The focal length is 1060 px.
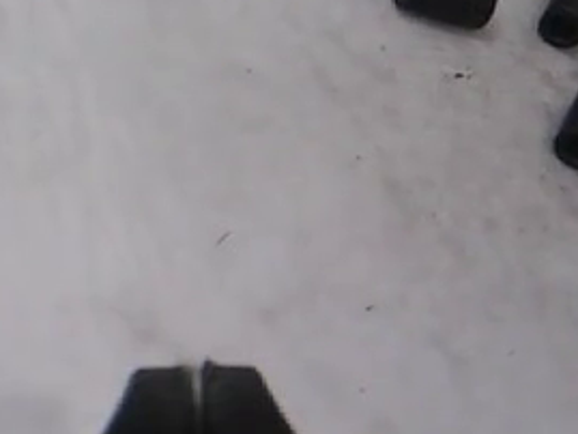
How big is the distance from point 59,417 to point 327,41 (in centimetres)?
17.1

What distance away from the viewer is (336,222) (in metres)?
0.319

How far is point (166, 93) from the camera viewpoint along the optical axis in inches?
12.72

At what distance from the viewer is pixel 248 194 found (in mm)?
312

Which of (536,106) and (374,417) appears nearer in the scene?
(374,417)

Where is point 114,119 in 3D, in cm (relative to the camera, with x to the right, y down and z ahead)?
(-5.1, -2.9, 30.9)

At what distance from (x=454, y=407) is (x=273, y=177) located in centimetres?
8.3

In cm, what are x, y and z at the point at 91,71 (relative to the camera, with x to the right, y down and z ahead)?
(-6.0, -4.4, 31.6)

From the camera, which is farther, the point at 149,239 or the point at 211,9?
the point at 211,9

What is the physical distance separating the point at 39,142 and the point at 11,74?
0.026 meters

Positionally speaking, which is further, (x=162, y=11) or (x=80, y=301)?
(x=162, y=11)

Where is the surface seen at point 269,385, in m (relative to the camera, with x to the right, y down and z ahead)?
(-0.005, 0.043, 0.277)

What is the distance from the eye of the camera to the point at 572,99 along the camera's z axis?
397mm

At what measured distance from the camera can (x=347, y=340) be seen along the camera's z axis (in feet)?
0.971

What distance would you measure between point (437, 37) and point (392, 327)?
0.129 metres

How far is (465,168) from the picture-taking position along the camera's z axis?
35.3 centimetres

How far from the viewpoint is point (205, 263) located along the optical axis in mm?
292

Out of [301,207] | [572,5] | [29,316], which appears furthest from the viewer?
[572,5]

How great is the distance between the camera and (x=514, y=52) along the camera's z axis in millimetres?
399

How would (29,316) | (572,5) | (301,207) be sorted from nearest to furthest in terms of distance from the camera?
(29,316)
(301,207)
(572,5)

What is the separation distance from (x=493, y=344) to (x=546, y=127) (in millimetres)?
100

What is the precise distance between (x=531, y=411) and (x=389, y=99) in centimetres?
11.2

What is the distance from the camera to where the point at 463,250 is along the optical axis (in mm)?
332
